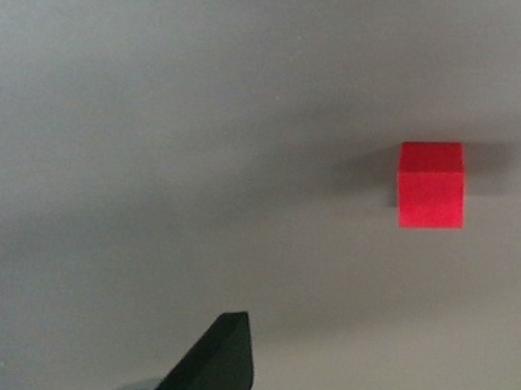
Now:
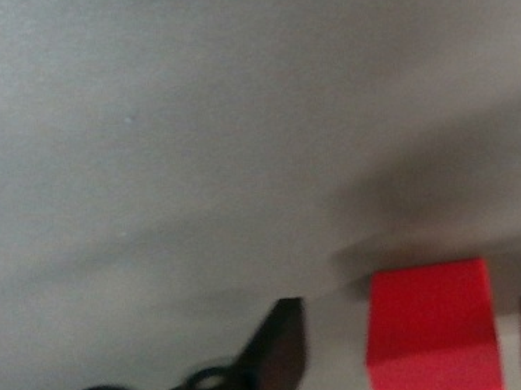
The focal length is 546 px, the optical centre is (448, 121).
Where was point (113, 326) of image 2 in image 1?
[256, 150]
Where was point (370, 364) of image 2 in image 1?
[399, 174]
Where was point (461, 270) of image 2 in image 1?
[450, 146]
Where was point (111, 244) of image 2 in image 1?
[270, 102]
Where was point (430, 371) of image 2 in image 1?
[428, 183]
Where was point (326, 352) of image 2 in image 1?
[367, 187]
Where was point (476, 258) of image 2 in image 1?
[458, 143]
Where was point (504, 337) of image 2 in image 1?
[467, 195]
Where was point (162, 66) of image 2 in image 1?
[323, 12]
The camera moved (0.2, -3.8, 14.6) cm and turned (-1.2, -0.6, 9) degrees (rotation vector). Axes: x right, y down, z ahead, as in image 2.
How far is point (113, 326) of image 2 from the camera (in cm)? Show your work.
Match in image 1: (256, 150)
Lens distortion: small
Corrected for the turn = (256, 150) rotated by (1.2, 0.6, -9) degrees = (269, 168)
Disparity in y = 168 - 326 = -158 px
Pixels from centre = 168 - 121 = 47 px
Depth = (focal length · move down - pixels from centre · move ahead) / disparity = (546 · (-3.8) - 47 · 14.6) / (-158) = (-2074.8 - 686.2) / (-158) = -2761 / (-158) = 17.5 cm
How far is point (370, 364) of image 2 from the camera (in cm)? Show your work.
Match in image 1: (399, 174)
Lens distortion: small
Corrected for the turn = (399, 174) rotated by (1.2, 0.6, -9) degrees = (413, 169)
Disparity in y = 169 - 364 = -195 px
Pixels from centre = 169 - 121 = 48 px
Depth = (focal length · move down - pixels from centre · move ahead) / disparity = (546 · (-3.8) - 48 · 14.6) / (-195) = (-2074.8 - 700.8) / (-195) = -2775.6 / (-195) = 14.2 cm
